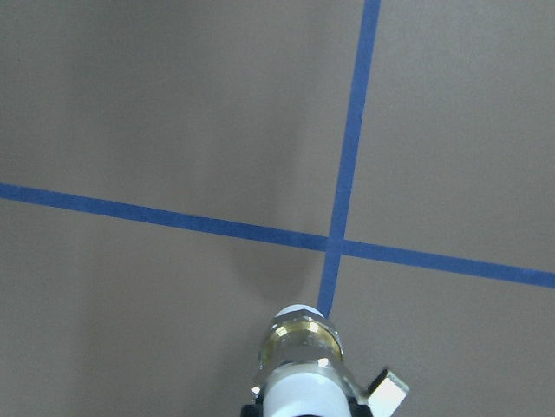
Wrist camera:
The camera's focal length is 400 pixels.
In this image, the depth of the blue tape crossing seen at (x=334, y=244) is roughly 26 cm.
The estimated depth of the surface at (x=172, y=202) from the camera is 26 cm.
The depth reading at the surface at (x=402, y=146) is 25 cm.
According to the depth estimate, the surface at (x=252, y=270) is 26 cm from the camera.
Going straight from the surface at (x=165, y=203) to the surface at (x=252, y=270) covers 7 cm.
